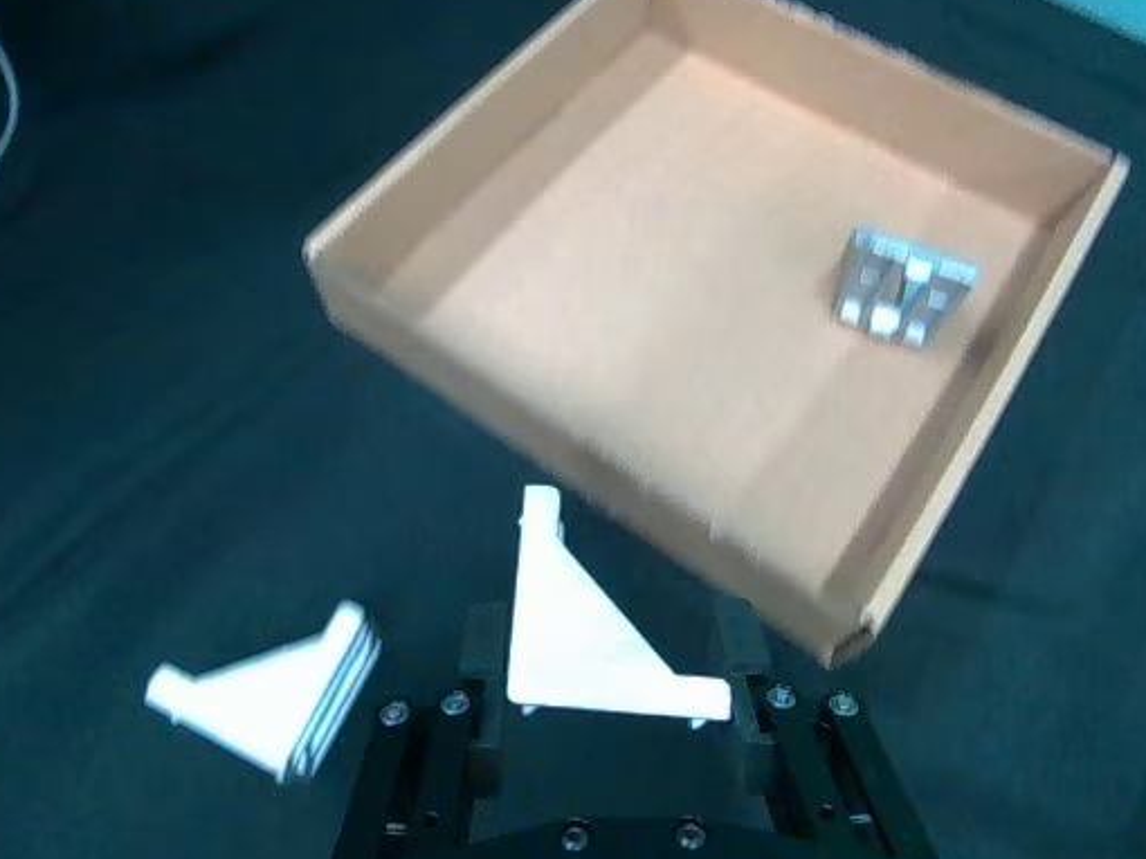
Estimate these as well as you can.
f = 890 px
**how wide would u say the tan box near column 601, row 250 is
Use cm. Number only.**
20.0

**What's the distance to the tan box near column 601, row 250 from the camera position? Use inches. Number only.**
12.8

